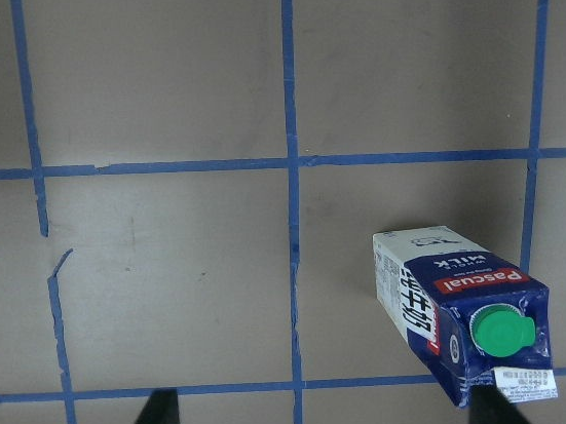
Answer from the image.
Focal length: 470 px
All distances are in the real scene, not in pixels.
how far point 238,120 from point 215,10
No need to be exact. 4 inches
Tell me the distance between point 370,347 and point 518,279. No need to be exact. 9 inches
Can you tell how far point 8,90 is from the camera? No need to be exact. 18 inches
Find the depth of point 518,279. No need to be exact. 12 inches
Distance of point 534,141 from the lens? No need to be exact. 18 inches
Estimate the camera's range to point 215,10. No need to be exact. 17 inches
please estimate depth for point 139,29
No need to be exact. 17 inches
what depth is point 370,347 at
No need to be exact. 20 inches
